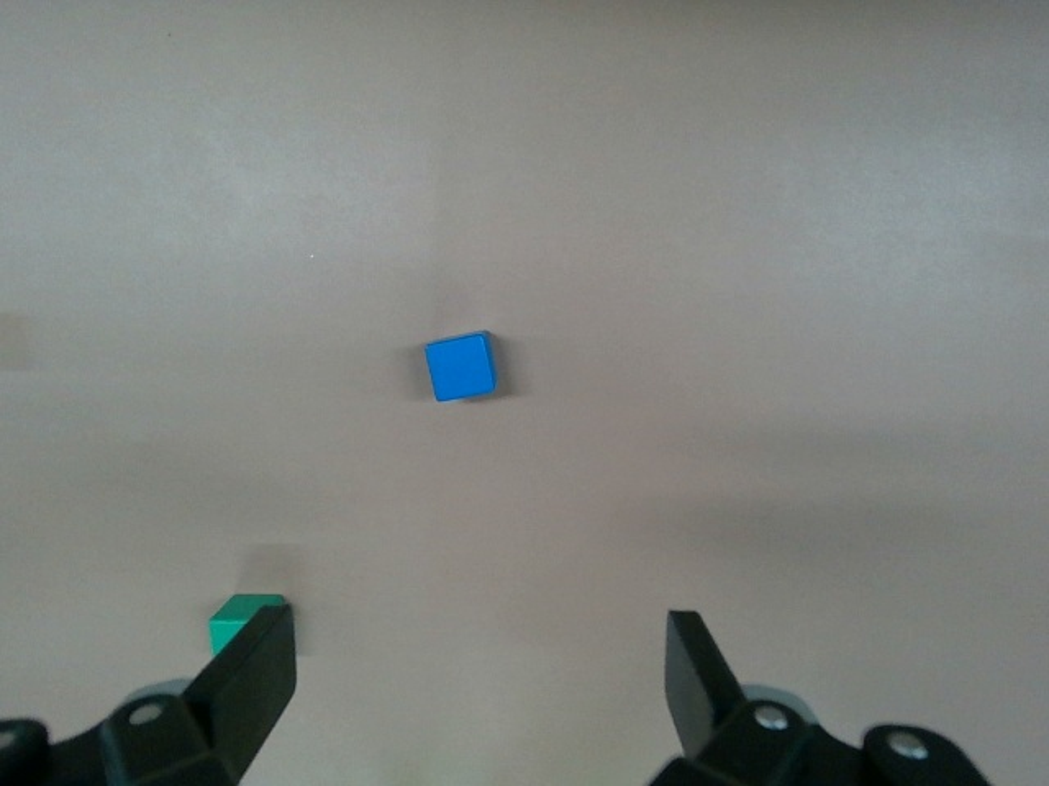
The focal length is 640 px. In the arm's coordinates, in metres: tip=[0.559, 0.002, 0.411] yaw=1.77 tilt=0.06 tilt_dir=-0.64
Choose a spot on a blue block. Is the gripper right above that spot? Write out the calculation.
Blue block: at (461, 361)
Spot straight below the gripper: (531, 391)
Offset right in the picture ≈ -0.056 m
Offset up in the picture ≈ 0.033 m
Picture right, in the arm's axes = (cos(yaw), sin(yaw)) = (cos(1.77), sin(1.77)) = (-0.198, 0.980)
Picture up, in the arm's axes = (-sin(yaw), cos(yaw)) = (-0.980, -0.198)
Move = offset right * picture right + offset up * picture up = -0.056 * (-0.198, 0.980) + 0.033 * (-0.980, -0.198) = (-0.021, -0.061) m
Target = tip + move = (0.559, 0.002) + (-0.021, -0.061) = (0.538, -0.059) m
Length of the move = sqrt((-0.021)^2 + (-0.061)^2) = 0.065 m
Lined up (within 0.02 m)? 0.065 >= 0.02, so no
